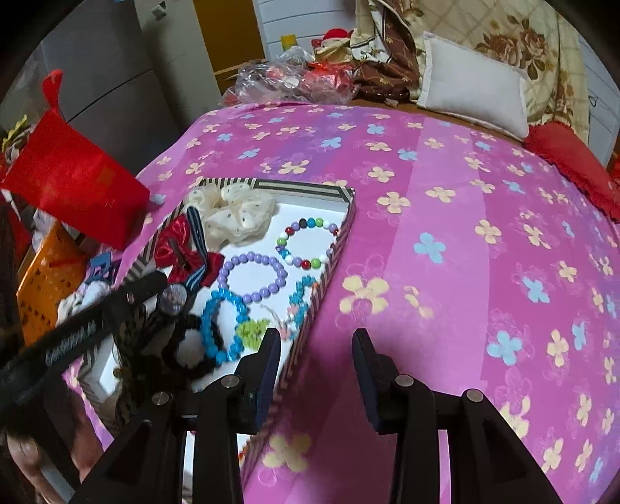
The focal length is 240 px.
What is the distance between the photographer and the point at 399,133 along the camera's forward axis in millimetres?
391

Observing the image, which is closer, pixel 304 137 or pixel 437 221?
pixel 437 221

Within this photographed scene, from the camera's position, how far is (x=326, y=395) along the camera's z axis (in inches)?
6.72

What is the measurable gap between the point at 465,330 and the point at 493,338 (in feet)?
0.110

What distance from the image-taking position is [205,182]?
0.307 meters

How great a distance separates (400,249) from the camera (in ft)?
0.778

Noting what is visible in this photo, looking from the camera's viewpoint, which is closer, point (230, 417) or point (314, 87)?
point (230, 417)

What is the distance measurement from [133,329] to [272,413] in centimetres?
15.3

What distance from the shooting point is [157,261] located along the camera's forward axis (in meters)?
0.258

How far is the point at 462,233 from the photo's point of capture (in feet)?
0.783

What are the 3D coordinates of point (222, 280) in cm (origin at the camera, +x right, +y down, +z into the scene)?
(-9.3, 0.6, 23.5)

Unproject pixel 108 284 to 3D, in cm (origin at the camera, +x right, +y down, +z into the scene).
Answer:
(-30.7, 1.4, 26.3)

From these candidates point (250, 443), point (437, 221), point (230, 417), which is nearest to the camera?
point (230, 417)

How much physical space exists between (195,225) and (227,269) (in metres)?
0.059

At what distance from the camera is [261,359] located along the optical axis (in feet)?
0.308

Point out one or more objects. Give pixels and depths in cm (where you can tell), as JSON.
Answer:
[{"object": "red bag", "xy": [73, 190]}, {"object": "striped-rim tray", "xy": [341, 240]}, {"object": "pink flowered sheet", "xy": [445, 240], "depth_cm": 23.5}, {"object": "white pillow", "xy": [472, 89]}]

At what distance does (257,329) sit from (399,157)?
1.090 ft

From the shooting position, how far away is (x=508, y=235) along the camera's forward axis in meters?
0.228
